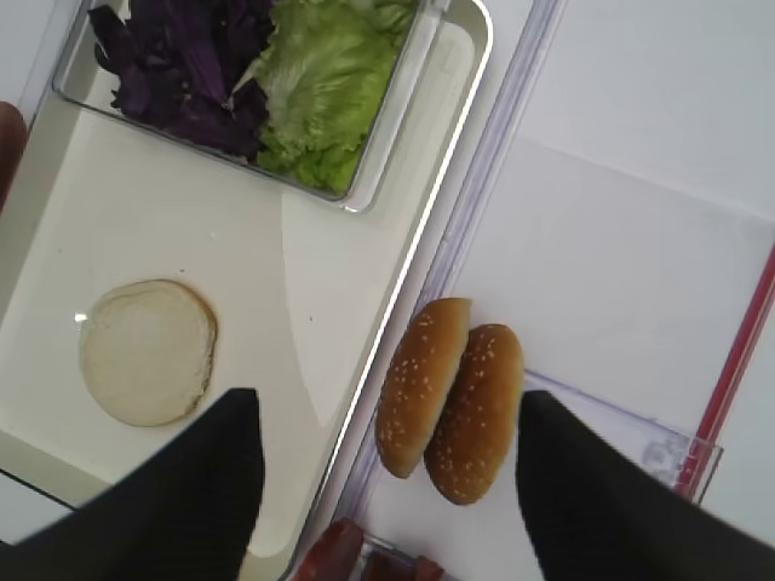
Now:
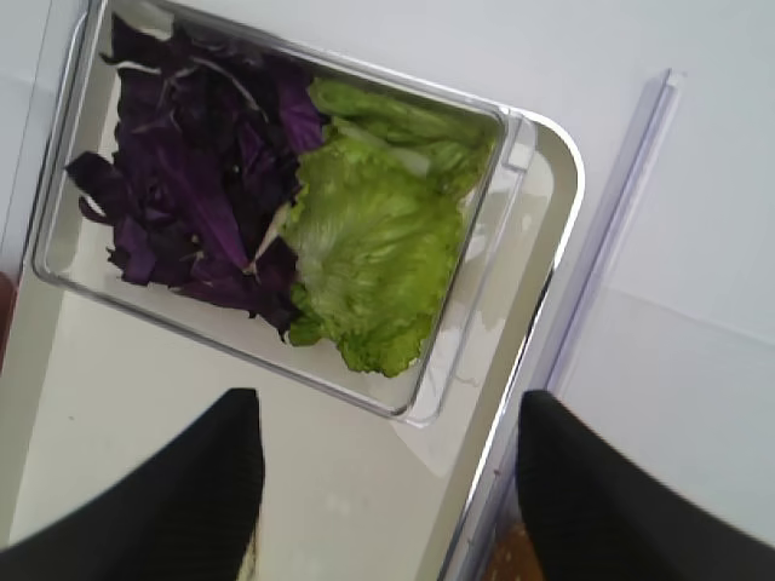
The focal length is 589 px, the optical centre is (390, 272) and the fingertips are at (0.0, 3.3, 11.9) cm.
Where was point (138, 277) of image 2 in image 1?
[136, 112]
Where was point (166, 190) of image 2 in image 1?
[166, 34]
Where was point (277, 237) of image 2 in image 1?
[252, 78]
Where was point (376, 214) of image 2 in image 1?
[331, 49]
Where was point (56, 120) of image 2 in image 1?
out of view
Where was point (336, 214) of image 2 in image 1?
[300, 61]
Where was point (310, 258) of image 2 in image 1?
[277, 99]
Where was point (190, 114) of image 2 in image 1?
out of view
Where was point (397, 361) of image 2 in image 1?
[343, 183]
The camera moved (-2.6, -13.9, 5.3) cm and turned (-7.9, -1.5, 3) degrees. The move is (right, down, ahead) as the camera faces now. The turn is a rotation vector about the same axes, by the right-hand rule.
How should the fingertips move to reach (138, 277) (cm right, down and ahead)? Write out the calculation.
Match in image 1: (136, 112)
Lens distortion: small
Corrected for the turn = (136, 112) rotated by (7.9, 1.5, -3) degrees = (132, 37)
Disparity in y = 37 - 277 = -240 px
Pixels from centre = 37 - 272 = -235 px
Depth = (focal length * move down - pixels from centre * move ahead) / disparity = (589 * (-13.9) - (-235) * 5.3) / (-240) = (-8187.1 - (-1245.5)) / (-240) = -6941.6 / (-240) = 28.9 cm
Right of the camera = (x - centre x) * depth / focal length = (138 - 390) * 28.9 / 589 = -12.4 cm
Down from the camera = (y - centre y) * depth / focal length = (277 - 272) * 28.9 / 589 = 0.2 cm
From the fingertips = (right, down, depth) - fingertips = (-12.4, 0.2, 28.9) - (0.0, 3.3, 11.9) = (-12.4, -3.1, 17.0) cm
Between the fingers? no
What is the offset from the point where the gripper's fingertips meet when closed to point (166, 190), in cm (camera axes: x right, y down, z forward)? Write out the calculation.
Match in image 1: (166, 34)
Lens distortion: small
Corrected for the turn = (166, 34) rotated by (7.9, 1.5, -3) degrees = (154, -51)
Disparity in y = -51 - 190 = -241 px
Pixels from centre = -51 - 272 = -323 px
Depth = (focal length * move down - pixels from centre * move ahead) / disparity = (589 * (-13.9) - (-323) * 5.3) / (-241) = (-8187.1 - (-1711.9)) / (-241) = -6475.2 / (-241) = 26.9 cm
Right of the camera = (x - centre x) * depth / focal length = (166 - 390) * 26.9 / 589 = -10.2 cm
Down from the camera = (y - centre y) * depth / focal length = (190 - 272) * 26.9 / 589 = -3.7 cm
From the fingertips = (right, down, depth) - fingertips = (-10.2, -3.7, 26.9) - (0.0, 3.3, 11.9) = (-10.2, -7.0, 15.0) cm
Between the fingers? no
